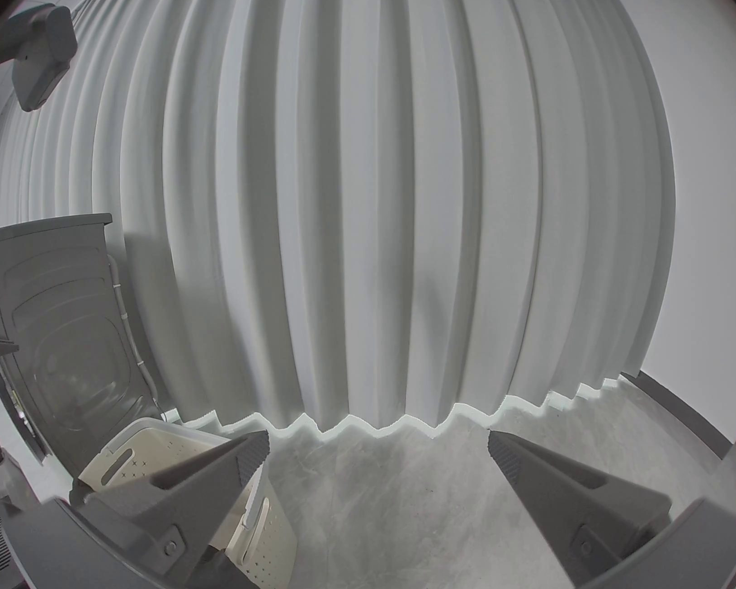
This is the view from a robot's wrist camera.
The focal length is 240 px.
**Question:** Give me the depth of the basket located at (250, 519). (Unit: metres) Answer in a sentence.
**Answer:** The scene depth at the basket located at (250, 519) is 0.216 m.

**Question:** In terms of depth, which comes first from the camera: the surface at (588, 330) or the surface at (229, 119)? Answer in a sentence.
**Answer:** From the camera's viewpoint, the closer of the surface at (588, 330) and the surface at (229, 119) is the surface at (229, 119).

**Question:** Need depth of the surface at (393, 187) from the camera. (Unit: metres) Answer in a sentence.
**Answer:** The range from the camera to the surface at (393, 187) is 0.596 m.

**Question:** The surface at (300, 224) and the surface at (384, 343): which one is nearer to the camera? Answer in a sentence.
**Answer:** Between the surface at (300, 224) and the surface at (384, 343), the lens is nearest to the surface at (300, 224).

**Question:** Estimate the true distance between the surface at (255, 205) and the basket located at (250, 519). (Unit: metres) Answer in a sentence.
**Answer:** Going straight from the surface at (255, 205) to the basket located at (250, 519) covers 0.686 m.

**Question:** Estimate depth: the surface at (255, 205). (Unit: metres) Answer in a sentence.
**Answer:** The image puts the surface at (255, 205) at a depth of 0.597 m.

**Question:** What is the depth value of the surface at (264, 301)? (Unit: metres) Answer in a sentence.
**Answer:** In this image, the depth of the surface at (264, 301) is roughly 0.663 m.

